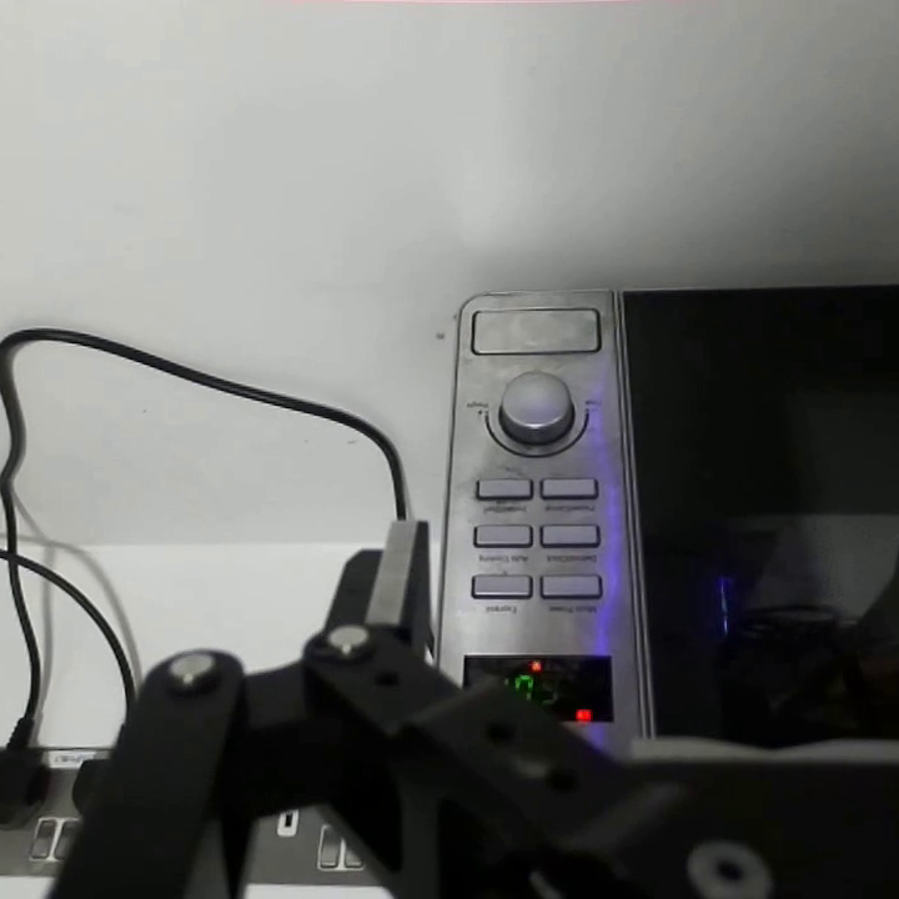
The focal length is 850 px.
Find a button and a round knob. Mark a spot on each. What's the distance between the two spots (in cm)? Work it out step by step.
Button: at (561, 535), depth ≈ 34.3 cm
Round knob: at (538, 410), depth ≈ 36.5 cm
Gap in the image plane ≈ 5.2 cm
Depth gap = 36.5 − 34.3 = 2.2 cm
Total distance = √(gap in the image plane² + depth gap²) = √(5.2² + 2.2²) = 5.6 cm
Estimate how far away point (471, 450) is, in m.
0.369
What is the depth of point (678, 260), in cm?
41.5
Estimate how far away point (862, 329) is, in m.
0.391
